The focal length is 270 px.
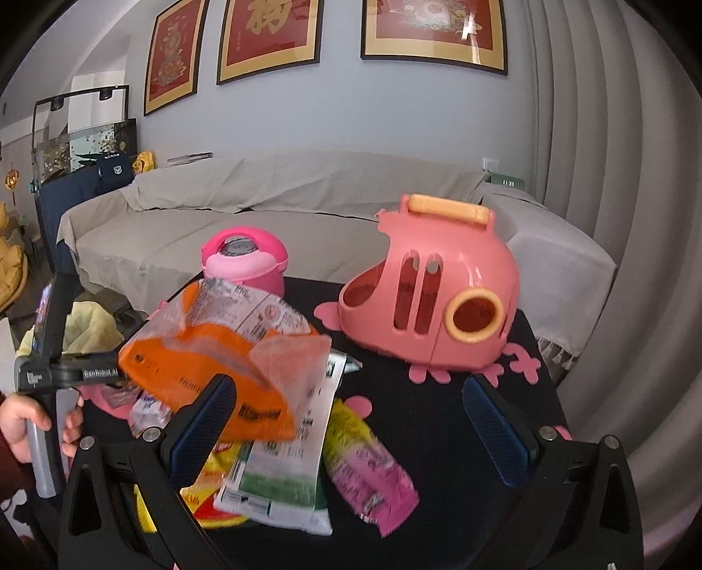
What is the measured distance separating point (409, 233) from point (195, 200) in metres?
1.467

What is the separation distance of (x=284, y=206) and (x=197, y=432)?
119.3 cm

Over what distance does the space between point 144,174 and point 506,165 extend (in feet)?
7.329

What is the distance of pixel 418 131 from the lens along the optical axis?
1.049m

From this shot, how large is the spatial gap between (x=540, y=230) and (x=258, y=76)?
157.3 centimetres

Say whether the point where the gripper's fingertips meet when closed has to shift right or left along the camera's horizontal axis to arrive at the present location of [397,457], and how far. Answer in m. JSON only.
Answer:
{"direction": "right", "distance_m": 0.041}

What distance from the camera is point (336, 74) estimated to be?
3.268 ft

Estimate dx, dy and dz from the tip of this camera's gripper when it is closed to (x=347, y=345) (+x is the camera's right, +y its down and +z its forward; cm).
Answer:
(-0.4, 2.1, 19.4)

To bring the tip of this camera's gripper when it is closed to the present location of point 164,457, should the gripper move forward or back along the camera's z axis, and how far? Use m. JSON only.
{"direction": "back", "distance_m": 0.076}

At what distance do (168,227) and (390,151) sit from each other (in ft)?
3.623

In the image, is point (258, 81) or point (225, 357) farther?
point (258, 81)

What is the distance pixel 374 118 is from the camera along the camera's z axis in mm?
1074

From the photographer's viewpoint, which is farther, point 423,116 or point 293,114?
point 293,114

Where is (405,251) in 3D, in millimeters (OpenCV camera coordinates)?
(51, -42, 241)

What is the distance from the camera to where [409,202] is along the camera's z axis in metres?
0.253

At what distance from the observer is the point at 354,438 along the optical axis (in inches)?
7.66

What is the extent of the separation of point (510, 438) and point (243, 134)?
1710 mm

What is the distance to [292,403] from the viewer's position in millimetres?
143

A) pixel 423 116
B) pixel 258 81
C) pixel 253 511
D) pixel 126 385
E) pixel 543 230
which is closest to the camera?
pixel 253 511

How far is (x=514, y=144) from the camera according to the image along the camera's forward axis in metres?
0.927

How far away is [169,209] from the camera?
1.355 m

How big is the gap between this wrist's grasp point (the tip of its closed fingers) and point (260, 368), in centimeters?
6.3

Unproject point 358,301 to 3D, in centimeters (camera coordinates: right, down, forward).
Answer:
(1.2, 0.6, 36.1)

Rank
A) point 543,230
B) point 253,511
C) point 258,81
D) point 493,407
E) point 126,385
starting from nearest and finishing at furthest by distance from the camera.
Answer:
1. point 493,407
2. point 253,511
3. point 126,385
4. point 543,230
5. point 258,81

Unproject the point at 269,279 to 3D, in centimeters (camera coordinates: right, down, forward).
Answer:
(-10.6, -2.5, 34.5)

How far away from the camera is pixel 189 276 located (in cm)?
68.1

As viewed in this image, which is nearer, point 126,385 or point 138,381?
point 138,381
